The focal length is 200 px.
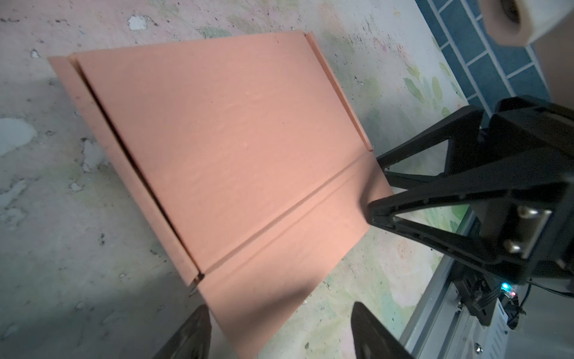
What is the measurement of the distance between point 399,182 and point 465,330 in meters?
0.198

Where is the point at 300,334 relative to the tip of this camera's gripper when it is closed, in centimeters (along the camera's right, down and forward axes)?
(1.6, 3.9, 4.7)

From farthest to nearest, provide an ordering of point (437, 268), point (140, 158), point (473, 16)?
point (473, 16) → point (437, 268) → point (140, 158)

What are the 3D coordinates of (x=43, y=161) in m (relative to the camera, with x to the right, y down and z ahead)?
(-0.120, -0.017, 0.102)

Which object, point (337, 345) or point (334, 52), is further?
point (334, 52)

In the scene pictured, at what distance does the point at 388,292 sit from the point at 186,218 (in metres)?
0.192

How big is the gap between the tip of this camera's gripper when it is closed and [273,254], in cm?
2.5

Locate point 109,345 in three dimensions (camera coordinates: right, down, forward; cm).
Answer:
(-8.2, 6.7, 9.7)

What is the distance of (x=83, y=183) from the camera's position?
10.7 centimetres

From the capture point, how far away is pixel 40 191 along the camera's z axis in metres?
0.099

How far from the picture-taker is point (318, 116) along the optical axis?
14.0cm

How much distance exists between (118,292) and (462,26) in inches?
27.49

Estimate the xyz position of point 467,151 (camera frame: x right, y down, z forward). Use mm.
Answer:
(138, -30, 147)

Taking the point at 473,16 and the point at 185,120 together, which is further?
the point at 473,16

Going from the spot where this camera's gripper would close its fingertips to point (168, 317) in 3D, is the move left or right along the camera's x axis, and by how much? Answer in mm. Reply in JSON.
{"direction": "left", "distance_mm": 60}

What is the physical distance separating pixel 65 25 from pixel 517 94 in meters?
0.691

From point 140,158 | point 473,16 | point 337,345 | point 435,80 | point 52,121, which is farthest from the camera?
point 473,16

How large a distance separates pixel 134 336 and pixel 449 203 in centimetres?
17.6

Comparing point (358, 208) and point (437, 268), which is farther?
point (437, 268)

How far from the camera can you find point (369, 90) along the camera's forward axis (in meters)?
0.260

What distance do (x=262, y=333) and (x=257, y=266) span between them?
0.028 m

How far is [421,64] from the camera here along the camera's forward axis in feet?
1.167

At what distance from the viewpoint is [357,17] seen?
29.0 centimetres

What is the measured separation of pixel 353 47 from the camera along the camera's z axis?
0.266 meters

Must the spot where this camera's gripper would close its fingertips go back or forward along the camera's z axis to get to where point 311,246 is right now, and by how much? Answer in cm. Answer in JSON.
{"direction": "forward", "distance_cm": 2.0}

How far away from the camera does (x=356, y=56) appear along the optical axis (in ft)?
0.866

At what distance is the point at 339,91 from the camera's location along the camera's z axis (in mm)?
156
